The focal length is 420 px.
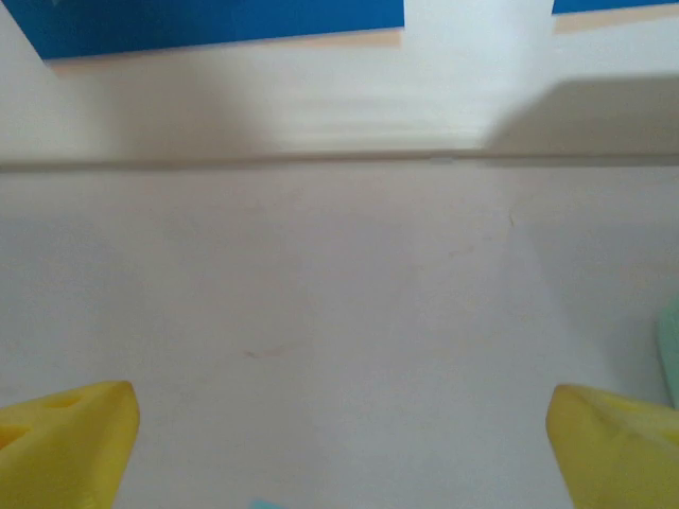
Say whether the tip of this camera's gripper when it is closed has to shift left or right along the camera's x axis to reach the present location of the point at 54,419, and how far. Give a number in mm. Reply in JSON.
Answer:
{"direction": "left", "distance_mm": 51}

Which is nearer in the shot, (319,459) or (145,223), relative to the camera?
(319,459)

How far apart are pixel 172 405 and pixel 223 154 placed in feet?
1.08

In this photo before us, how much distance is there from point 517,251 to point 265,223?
0.24 m

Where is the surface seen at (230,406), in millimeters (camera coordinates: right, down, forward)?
(-77, 110, 300)

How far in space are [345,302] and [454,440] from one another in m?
0.13

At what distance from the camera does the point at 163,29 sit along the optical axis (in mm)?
424

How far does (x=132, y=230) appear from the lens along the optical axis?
0.45 metres

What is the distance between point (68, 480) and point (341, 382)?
0.781 ft

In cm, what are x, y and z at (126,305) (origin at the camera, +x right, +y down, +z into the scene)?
(-19.3, 4.7, 38.0)

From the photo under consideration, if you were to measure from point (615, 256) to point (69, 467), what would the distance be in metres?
0.38

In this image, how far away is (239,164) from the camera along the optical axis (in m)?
0.51

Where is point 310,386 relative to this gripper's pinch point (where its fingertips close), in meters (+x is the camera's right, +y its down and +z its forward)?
(-0.021, 0.062, 0.207)

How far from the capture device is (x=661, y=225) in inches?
13.59

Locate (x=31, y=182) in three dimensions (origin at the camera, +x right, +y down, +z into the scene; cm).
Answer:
(-41.1, -9.6, 55.4)

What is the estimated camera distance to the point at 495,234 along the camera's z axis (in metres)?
0.37

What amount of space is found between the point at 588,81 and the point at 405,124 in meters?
0.18

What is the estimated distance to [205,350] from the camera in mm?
334

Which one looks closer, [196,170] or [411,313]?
[411,313]

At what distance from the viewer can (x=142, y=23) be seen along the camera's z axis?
1.391 ft

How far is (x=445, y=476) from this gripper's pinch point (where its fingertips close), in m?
0.20

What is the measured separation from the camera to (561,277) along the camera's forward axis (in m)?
0.33

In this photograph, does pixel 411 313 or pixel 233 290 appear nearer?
pixel 411 313

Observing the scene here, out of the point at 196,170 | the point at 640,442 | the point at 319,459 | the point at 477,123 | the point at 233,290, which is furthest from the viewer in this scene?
the point at 196,170

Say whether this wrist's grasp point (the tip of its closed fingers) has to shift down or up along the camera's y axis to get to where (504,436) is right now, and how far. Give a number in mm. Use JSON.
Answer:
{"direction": "down", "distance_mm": 80}

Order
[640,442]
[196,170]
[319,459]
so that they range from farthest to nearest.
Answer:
[196,170] > [319,459] > [640,442]

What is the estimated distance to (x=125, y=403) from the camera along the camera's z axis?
0.09 metres
